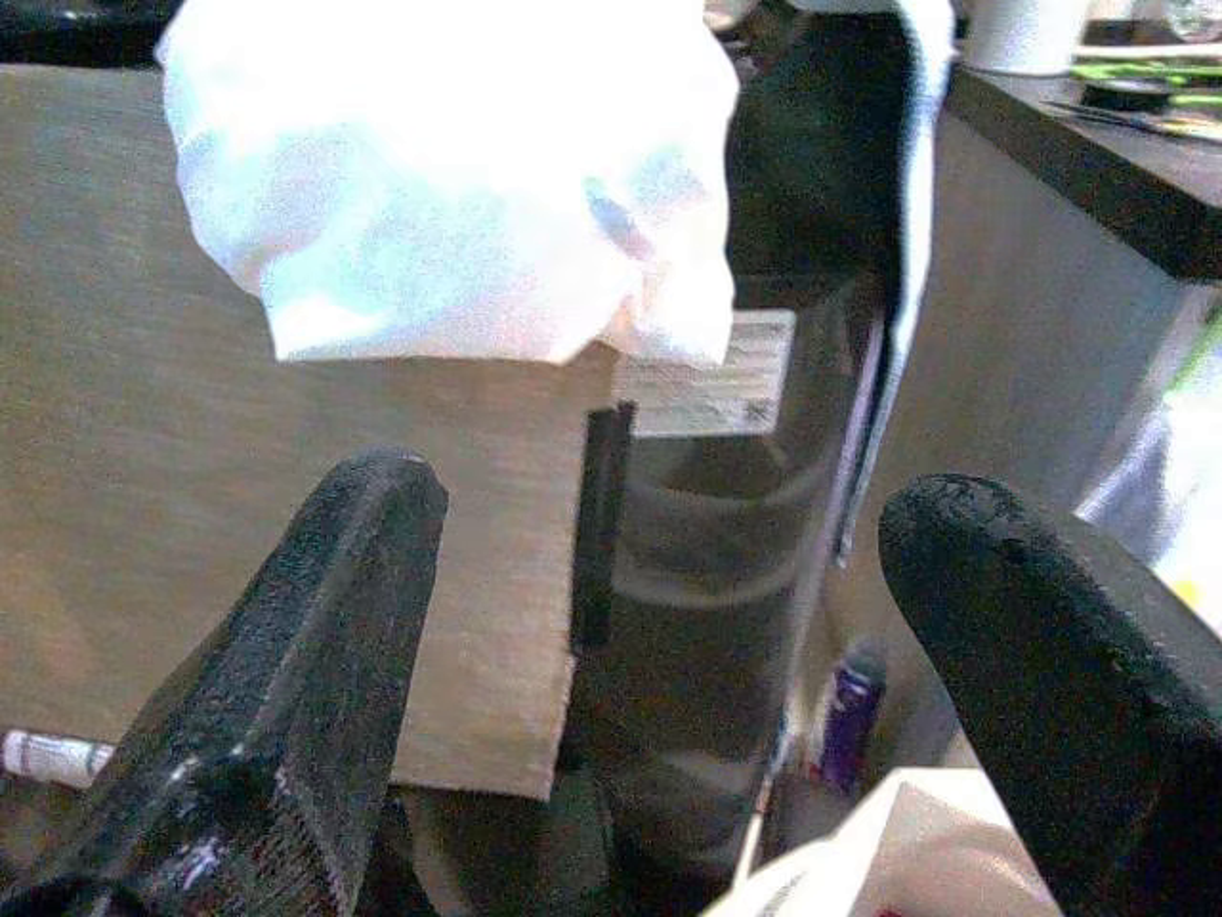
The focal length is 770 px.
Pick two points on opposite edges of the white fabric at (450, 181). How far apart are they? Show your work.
Real size ~ 15.0 cm
Edges: (180, 181), (722, 181)
Size in the image = 722 - 180 = 542 px
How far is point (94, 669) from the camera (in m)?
0.373
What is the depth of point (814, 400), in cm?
30.3
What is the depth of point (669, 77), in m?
0.222
